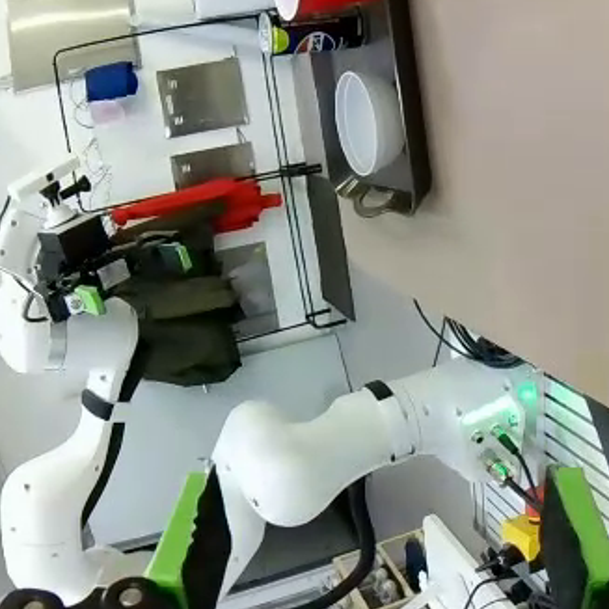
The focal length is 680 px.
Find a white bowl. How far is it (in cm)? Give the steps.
Position in the image: (371, 131)
Edge pixels: (361, 73), (376, 172)
Span in pixels = sqrt((376 - 361)^2 + (172 - 73)^2) = 100 px
Real span ≈ 10.8 cm
Distance = focal length * real span / span in pixels = 680 * 10.8 / 100 = 73.4 cm
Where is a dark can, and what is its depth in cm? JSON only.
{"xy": [284, 38], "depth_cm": 71.8}
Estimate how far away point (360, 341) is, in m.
5.027
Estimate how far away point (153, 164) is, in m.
4.447
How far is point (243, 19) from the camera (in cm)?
434.2
